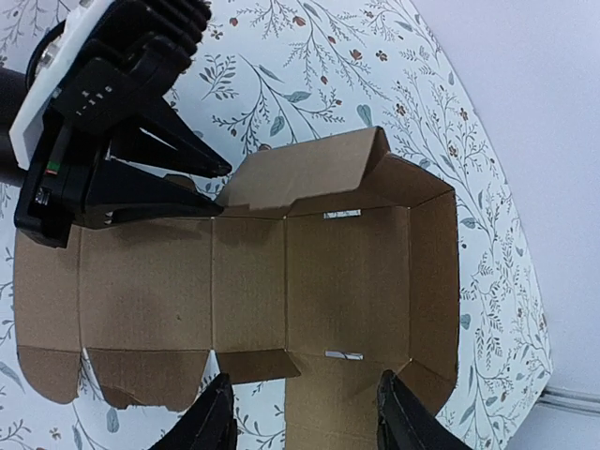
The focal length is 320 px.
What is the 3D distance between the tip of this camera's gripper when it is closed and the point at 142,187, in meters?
0.108

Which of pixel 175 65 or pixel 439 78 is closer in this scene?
pixel 175 65

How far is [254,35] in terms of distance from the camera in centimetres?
27.8

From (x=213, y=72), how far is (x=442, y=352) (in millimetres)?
281

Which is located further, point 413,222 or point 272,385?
point 272,385

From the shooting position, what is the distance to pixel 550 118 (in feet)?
1.033

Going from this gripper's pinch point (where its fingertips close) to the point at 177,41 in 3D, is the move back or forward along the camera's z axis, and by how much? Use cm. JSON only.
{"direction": "back", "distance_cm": 2.7}

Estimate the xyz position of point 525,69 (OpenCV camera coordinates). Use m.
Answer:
(0.294, -0.201, 0.315)

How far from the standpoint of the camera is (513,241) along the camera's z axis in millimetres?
396

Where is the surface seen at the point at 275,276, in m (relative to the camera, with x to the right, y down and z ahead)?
(-0.021, 0.042, 0.252)

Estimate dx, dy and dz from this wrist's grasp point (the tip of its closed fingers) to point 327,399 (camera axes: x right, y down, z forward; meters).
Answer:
(0.018, 0.081, 0.123)

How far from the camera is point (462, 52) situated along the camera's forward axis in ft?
1.243

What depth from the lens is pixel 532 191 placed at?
381mm

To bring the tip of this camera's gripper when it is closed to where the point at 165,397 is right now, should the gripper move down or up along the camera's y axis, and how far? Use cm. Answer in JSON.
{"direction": "down", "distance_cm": 6.9}

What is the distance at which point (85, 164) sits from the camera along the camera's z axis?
11.1 centimetres

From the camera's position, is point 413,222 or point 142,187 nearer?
point 142,187

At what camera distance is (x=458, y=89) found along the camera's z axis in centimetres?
39.6

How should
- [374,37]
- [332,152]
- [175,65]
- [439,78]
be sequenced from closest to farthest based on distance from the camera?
[175,65] < [332,152] < [374,37] < [439,78]

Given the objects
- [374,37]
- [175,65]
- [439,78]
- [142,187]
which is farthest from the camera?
[439,78]

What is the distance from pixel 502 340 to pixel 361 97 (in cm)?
36.5

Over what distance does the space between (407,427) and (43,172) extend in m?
0.153

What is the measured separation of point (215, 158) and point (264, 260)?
0.104 metres

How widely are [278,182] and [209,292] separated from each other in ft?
0.353

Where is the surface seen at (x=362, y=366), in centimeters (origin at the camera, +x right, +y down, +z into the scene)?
(4.3, 10.1, 20.8)

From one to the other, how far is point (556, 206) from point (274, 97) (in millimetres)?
405

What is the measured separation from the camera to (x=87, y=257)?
197 millimetres

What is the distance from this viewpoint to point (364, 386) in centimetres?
20.3
